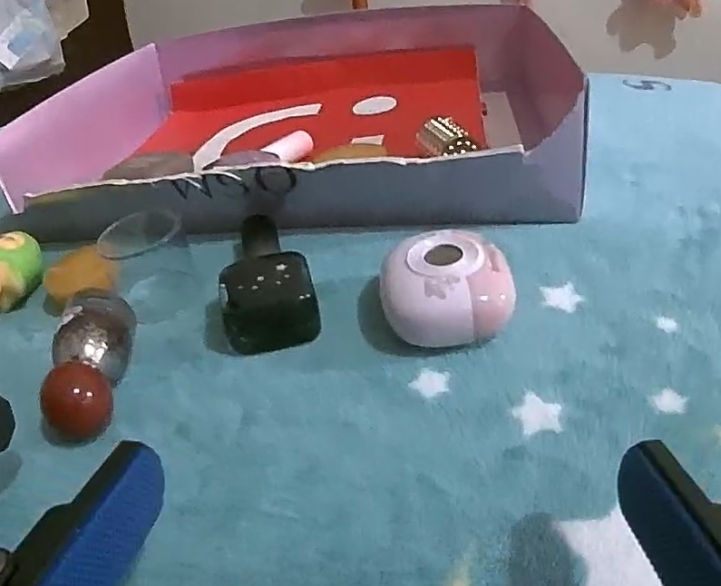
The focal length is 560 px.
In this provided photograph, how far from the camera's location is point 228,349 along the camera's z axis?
0.201 metres

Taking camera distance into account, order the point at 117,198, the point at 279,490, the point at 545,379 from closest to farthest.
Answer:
the point at 279,490, the point at 545,379, the point at 117,198

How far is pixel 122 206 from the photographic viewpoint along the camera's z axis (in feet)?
0.839

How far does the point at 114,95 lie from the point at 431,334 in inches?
13.22

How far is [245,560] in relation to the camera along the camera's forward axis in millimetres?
132

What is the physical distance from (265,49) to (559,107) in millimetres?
255

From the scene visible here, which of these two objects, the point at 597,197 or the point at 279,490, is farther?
the point at 597,197

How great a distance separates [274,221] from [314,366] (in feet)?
0.284

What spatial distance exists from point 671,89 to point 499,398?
37.6 centimetres

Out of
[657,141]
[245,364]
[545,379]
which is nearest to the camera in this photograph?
[545,379]

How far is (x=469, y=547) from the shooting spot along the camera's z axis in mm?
127

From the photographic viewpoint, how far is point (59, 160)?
1.053 ft

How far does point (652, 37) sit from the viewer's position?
115.4 cm

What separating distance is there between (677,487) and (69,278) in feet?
0.790

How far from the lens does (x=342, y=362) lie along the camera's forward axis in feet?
0.618

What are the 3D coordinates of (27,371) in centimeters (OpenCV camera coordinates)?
(-14.1, 3.3, 20.3)

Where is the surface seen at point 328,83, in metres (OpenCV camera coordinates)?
(-0.026, -0.165, 0.417)

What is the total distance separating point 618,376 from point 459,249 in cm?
7.0

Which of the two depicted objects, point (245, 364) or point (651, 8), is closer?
point (245, 364)

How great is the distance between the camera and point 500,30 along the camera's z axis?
0.383m

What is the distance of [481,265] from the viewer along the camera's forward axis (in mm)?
183

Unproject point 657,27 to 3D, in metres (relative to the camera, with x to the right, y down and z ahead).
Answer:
(0.737, -0.668, 1.136)

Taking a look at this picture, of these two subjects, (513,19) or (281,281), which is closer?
(281,281)
